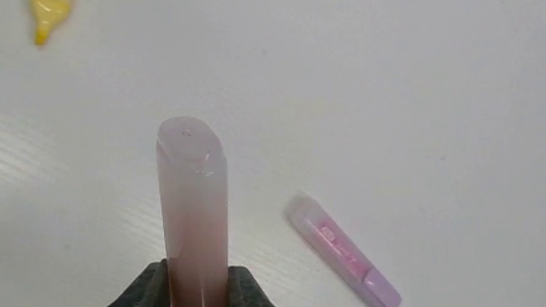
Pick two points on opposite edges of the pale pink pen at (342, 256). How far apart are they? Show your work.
Real size ~ 2.2 cm
Edge pixels: (332, 267), (354, 246)
Size in the image = sqrt((354 - 332)**2 + (267 - 246)**2) = 30 px
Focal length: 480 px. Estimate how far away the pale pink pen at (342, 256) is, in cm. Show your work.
Depth = focal length * real size / size in the image = 480 * 2.2 / 30 = 35.2 cm
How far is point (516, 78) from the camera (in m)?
0.428
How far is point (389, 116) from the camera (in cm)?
37.3
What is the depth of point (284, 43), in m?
0.334
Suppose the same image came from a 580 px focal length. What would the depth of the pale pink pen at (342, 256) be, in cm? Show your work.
Depth = focal length * real size / size in the image = 580 * 2.2 / 30 = 42.5 cm
